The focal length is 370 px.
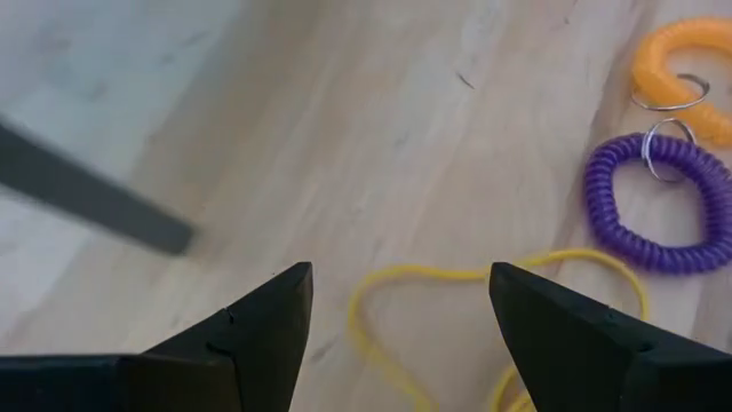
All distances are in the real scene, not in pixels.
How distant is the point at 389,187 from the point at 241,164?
0.236 feet

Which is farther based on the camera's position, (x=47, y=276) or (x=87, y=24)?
(x=87, y=24)

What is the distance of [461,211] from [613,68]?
94mm

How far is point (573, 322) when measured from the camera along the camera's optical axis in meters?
0.071

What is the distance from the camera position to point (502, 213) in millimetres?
147

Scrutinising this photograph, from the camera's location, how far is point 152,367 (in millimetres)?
39

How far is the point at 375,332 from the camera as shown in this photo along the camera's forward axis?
5.48 inches

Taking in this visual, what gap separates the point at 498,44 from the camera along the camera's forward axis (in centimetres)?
17.5

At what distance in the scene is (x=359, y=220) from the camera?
156 mm

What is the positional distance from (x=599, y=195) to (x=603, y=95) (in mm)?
50

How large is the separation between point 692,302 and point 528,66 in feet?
0.369

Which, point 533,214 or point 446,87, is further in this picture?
point 446,87

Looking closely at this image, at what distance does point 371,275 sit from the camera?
0.482 feet

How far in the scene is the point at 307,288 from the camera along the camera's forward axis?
3.90 inches

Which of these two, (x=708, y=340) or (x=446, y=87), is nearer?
(x=708, y=340)

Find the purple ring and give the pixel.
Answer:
(661, 205)

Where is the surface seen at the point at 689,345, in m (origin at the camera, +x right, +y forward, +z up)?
(0.053, 0.061, -0.023)

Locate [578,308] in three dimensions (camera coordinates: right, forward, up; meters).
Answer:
(0.043, 0.075, -0.020)
